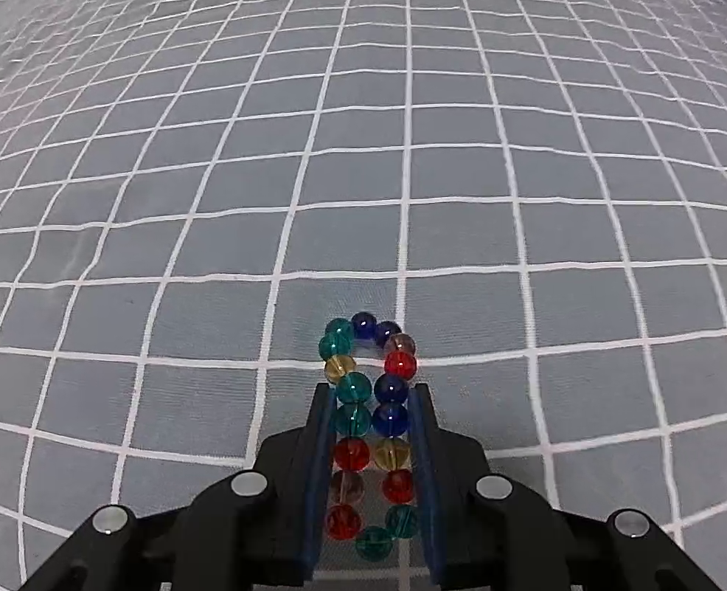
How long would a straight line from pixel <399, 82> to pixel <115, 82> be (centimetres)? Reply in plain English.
Estimated: 21.6 cm.
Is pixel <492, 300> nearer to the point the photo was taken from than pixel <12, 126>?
yep
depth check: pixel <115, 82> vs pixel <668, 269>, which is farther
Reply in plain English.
I think pixel <115, 82>.
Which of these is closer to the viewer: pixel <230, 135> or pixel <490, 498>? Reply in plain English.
It's pixel <490, 498>.
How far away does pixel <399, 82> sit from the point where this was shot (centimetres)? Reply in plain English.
Close to 25.2 cm.
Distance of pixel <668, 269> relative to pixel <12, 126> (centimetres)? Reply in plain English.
roughly 45.5 cm
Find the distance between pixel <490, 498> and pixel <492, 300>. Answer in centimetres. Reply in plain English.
The distance is about 10.9 cm.
